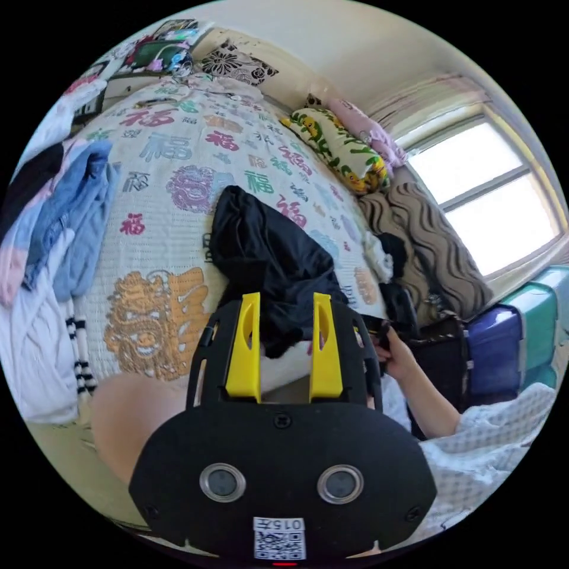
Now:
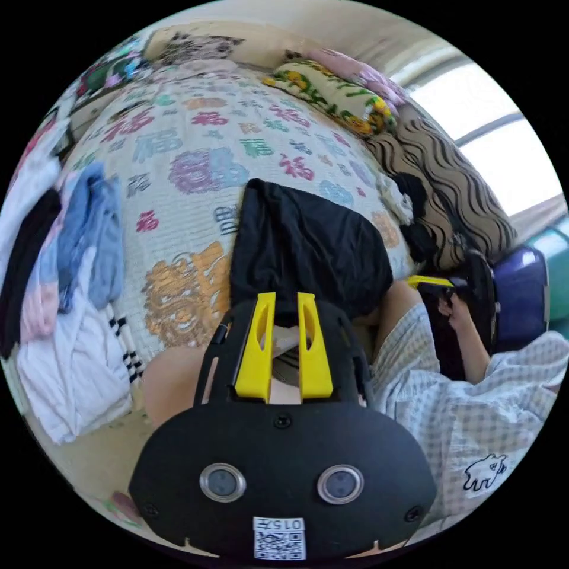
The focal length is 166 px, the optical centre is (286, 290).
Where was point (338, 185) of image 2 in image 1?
[327, 237]
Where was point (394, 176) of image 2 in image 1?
[379, 236]
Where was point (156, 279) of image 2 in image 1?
[125, 290]
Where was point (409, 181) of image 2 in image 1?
[392, 242]
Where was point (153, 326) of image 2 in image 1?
[111, 341]
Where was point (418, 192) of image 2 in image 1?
[400, 253]
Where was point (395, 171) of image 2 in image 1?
[380, 231]
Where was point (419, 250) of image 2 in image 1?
[394, 308]
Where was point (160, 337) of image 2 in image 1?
[116, 355]
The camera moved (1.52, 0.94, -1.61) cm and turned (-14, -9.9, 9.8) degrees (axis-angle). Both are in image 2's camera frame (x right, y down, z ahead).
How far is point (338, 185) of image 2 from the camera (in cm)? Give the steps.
In image 1: (327, 237)
Lens distortion: too large to triangulate
Depth ≈ 53.4 cm
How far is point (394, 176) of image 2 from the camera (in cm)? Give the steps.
In image 1: (379, 236)
Lens distortion: too large to triangulate
Depth ≈ 72.5 cm
